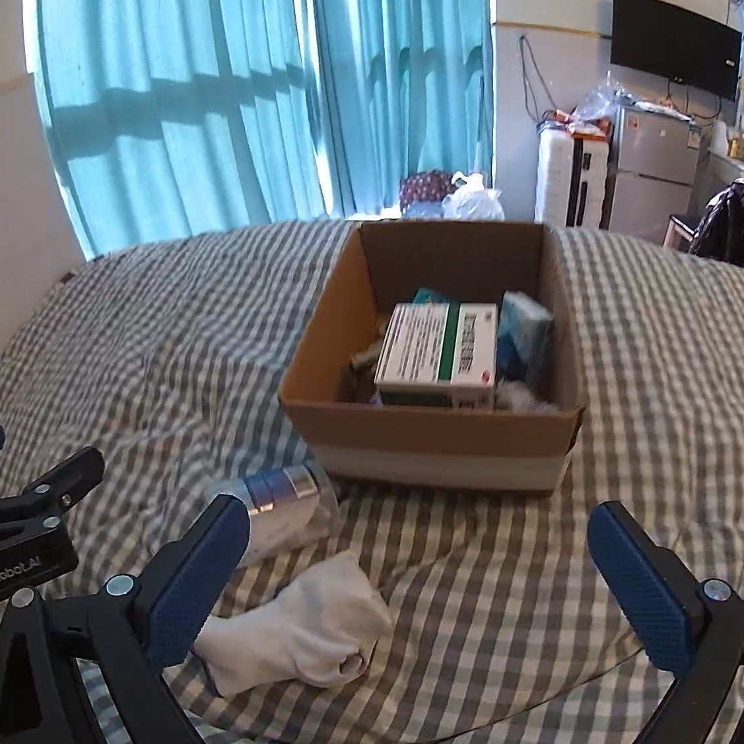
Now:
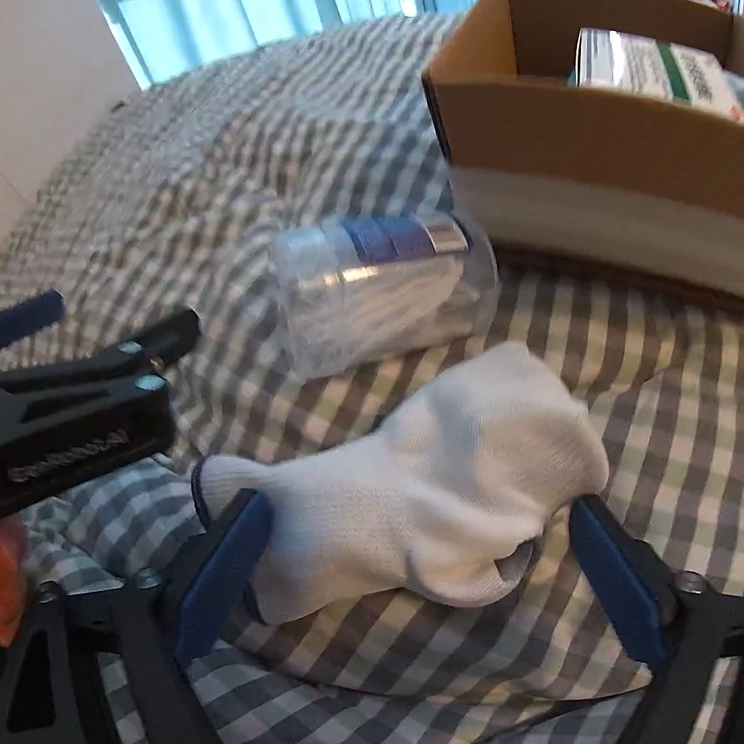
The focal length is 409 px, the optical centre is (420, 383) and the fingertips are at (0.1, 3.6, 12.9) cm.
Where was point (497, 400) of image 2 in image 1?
[332, 590]
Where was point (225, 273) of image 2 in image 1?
[174, 488]
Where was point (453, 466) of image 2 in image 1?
[312, 620]
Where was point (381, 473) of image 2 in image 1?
[277, 622]
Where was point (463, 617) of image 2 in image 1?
[329, 693]
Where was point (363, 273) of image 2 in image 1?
[257, 511]
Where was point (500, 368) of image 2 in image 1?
[336, 570]
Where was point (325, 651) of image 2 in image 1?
[257, 717]
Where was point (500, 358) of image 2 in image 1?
[337, 564]
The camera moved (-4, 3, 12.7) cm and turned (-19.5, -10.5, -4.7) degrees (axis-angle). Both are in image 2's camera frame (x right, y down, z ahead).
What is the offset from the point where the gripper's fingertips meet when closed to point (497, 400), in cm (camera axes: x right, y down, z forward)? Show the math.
Same point in image 1: (332, 590)
Lens distortion: too large to triangulate
Depth ≈ 11.4 cm
Right of the camera = (x - centre x) * depth / focal length = (497 - 420) * 11.4 / 409 = 2.1 cm
Down from the camera = (y - centre y) * depth / focal length = (400 - 383) * 11.4 / 409 = 0.5 cm
Offset = (right, down, depth) - fingertips = (2.1, 0.5, 11.4) - (0.1, 3.6, 12.9) = (2.0, -3.1, -1.5) cm
Between the fingers? no
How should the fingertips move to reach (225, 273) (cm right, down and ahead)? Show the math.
Same point in image 1: (174, 488)
Lens distortion: too large to triangulate
Depth ≈ 20.3 cm
Right of the camera ≈ -10.8 cm
Down from the camera ≈ -6.1 cm
Offset = (right, down, depth) - fingertips = (-10.8, -6.1, 20.3) - (0.1, 3.6, 12.9) = (-10.9, -9.7, 7.4) cm
Between the fingers? no
